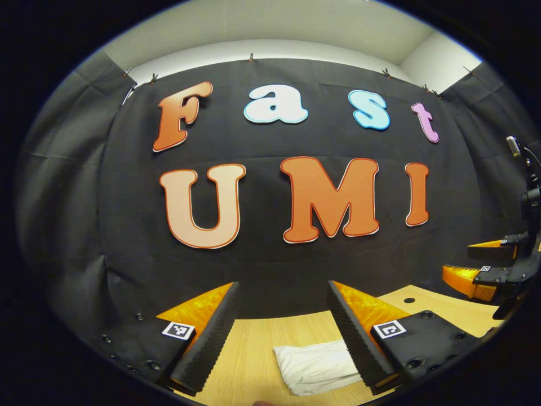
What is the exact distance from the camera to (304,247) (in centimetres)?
58.9

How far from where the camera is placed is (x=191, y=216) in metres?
0.592

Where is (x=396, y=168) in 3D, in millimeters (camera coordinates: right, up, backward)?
(474, 150, -542)

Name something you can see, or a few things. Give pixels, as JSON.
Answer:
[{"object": "white trousers", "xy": [316, 366]}, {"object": "desk", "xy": [254, 355]}]

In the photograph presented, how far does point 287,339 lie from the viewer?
423 mm

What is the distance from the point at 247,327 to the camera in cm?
51.2

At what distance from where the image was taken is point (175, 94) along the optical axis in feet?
1.913

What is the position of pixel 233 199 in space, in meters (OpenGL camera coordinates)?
(-0.126, 0.014, -0.587)

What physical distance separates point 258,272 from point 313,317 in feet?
1.016

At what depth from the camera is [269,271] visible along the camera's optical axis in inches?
23.22

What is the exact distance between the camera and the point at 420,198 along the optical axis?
0.533 m

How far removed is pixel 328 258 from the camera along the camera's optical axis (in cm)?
58.9

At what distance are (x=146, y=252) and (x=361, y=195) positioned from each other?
0.877 meters

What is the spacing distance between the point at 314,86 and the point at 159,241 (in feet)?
3.039

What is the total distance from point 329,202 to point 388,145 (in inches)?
14.23
